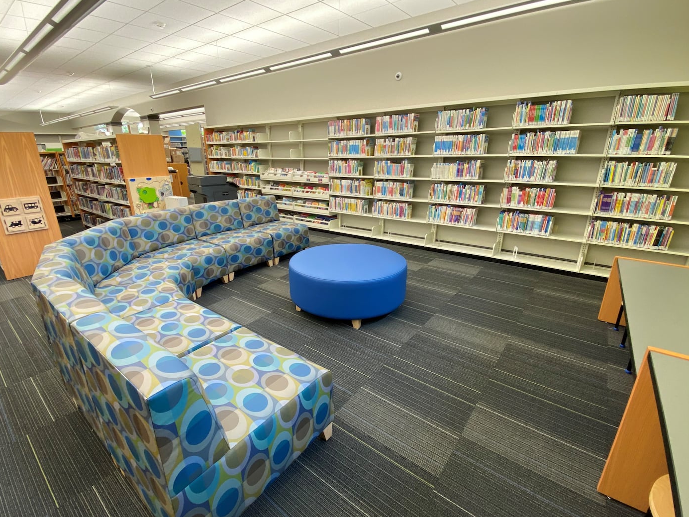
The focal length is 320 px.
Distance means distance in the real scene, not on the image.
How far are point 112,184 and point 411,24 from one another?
569 cm

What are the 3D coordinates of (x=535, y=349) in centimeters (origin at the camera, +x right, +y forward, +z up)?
(156, 270, -74)

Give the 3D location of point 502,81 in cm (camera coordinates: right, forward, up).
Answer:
(208, 439, 234)

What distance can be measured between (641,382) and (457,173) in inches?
150

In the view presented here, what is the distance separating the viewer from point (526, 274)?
4.23 meters

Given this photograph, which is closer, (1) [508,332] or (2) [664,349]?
(2) [664,349]

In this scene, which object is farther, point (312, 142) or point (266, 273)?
point (312, 142)

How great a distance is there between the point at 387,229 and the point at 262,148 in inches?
134

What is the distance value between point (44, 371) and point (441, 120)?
5169 mm

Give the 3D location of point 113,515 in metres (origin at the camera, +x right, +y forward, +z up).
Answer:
(-1.07, 1.43, -1.19)

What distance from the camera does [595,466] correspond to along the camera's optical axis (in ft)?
5.65

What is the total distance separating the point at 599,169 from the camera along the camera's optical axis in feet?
12.7

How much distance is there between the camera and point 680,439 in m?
0.96

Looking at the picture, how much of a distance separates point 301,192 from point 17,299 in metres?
4.47

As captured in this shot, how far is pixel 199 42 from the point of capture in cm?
544

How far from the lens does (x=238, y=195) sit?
7.35 meters

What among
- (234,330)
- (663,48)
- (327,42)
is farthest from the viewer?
(327,42)

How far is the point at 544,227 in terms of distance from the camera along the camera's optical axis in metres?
4.22

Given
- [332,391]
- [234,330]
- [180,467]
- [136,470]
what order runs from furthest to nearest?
1. [234,330]
2. [332,391]
3. [136,470]
4. [180,467]

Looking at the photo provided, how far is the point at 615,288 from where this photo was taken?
2938 millimetres

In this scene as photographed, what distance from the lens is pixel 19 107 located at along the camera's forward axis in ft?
35.0

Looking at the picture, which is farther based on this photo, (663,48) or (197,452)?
(663,48)

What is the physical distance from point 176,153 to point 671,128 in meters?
9.70
